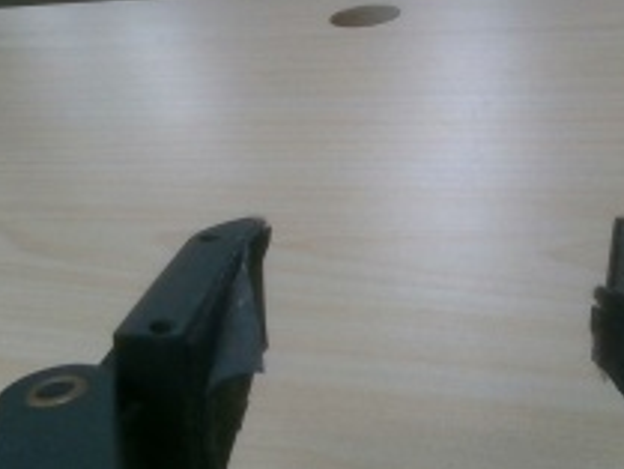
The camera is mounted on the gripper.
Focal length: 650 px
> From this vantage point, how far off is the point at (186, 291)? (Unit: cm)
Depth: 8.0 centimetres.
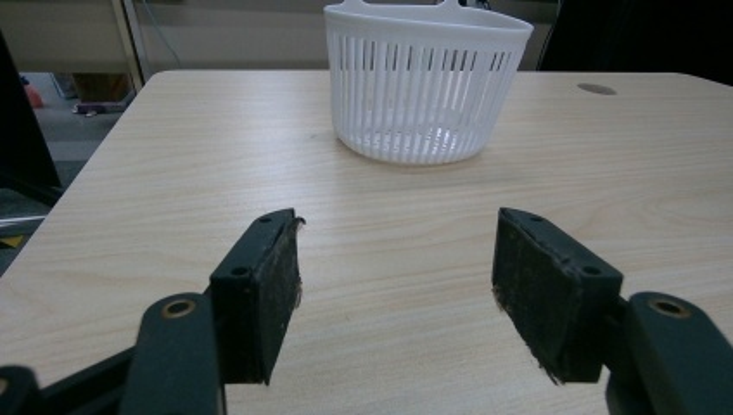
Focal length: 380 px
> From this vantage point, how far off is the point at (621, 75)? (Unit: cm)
Depth: 61.5 centimetres.
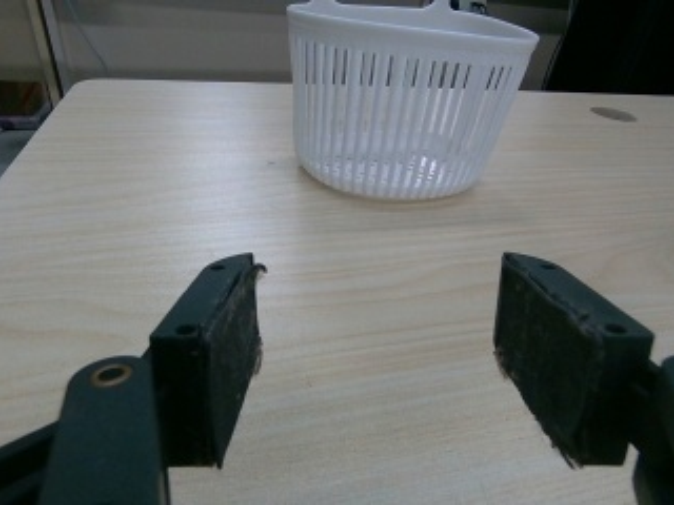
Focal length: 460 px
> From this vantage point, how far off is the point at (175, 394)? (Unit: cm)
Depth: 7.0 centimetres.
